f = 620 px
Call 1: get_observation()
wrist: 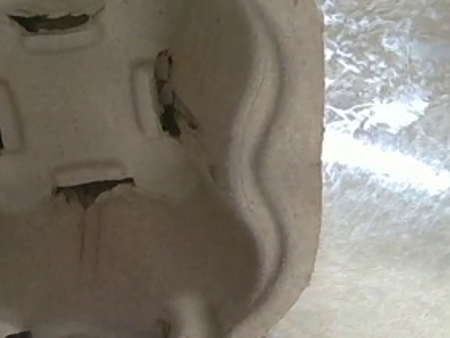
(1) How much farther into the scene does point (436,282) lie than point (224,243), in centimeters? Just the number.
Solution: 7.8
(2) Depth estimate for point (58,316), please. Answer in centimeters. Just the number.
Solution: 14.2
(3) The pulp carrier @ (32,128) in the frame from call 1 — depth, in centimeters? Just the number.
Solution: 15.5
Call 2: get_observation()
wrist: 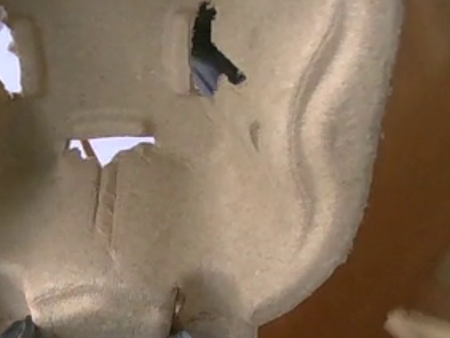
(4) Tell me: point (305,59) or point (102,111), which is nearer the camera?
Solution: point (305,59)
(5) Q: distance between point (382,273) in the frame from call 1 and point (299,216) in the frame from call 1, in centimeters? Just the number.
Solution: 10.6
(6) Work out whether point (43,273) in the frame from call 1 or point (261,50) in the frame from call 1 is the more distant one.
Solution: point (43,273) in the frame from call 1
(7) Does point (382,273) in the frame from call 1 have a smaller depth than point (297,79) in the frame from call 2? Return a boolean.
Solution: false
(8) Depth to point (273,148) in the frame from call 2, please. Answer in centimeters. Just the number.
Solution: 12.1
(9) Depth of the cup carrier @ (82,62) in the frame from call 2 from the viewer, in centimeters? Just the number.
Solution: 13.8
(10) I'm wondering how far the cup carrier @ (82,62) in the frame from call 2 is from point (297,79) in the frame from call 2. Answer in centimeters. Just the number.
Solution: 5.1
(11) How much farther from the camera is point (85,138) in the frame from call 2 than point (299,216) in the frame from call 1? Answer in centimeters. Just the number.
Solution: 2.1
